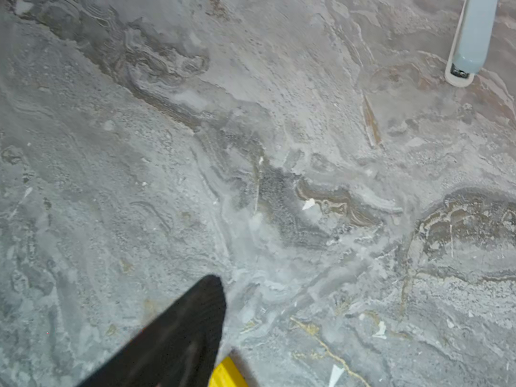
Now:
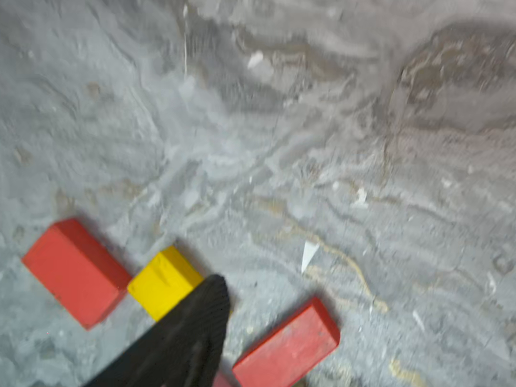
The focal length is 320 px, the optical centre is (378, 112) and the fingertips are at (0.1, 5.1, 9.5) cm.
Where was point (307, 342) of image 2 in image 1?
out of view
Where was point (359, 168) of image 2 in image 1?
[381, 304]
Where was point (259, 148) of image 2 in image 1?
[304, 278]
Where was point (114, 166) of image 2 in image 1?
[192, 281]
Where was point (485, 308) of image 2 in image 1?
out of view
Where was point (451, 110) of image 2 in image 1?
[457, 261]
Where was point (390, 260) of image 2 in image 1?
out of view
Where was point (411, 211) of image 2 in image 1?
[421, 346]
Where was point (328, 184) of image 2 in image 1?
[355, 315]
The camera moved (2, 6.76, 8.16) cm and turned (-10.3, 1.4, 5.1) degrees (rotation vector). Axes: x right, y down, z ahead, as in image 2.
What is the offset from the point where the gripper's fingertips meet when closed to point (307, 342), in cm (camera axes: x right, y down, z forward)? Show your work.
In image 1: out of view, so can't triangulate
Estimated depth ≈ 19.9 cm
Right of the camera ≈ -4.4 cm
Down from the camera ≈ 13.4 cm
From the fingertips = (right, down, depth) − fingertips = (-4.4, 13.4, 19.9) − (0.1, 5.1, 9.5) = (-4.5, 8.3, 10.4) cm
Between the fingers? no
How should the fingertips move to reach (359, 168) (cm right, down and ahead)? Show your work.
In image 1: (381, 304)
Lens distortion: small, but non-square pixels can throw off triangulation
Estimated depth ≈ 22.3 cm
Right of the camera ≈ -1.3 cm
Down from the camera ≈ 3.7 cm
From the fingertips = (right, down, depth) − fingertips = (-1.3, 3.7, 22.3) − (0.1, 5.1, 9.5) = (-1.4, -1.4, 12.8) cm
Between the fingers? no
